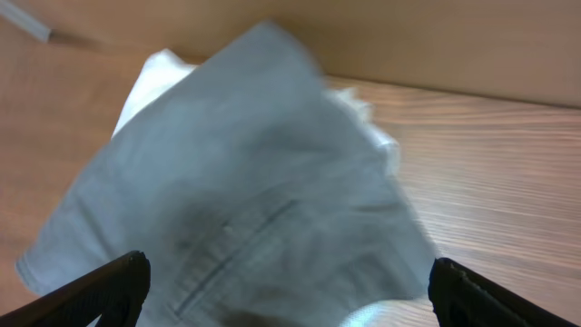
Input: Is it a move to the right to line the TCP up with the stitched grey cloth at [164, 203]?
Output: Nope
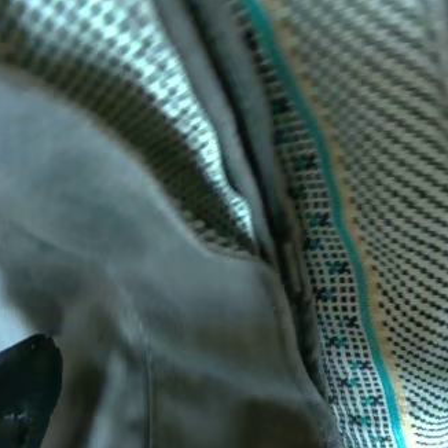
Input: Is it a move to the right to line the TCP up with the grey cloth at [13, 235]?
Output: Nope
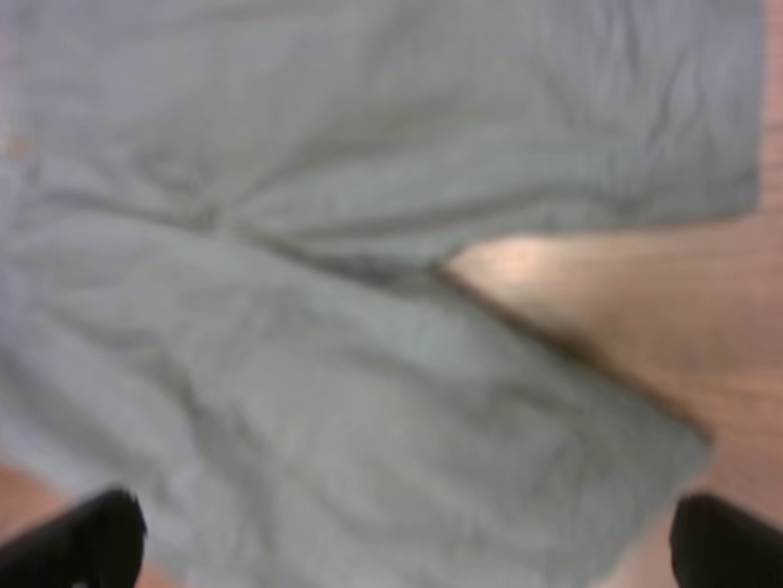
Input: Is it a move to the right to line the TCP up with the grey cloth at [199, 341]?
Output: Nope
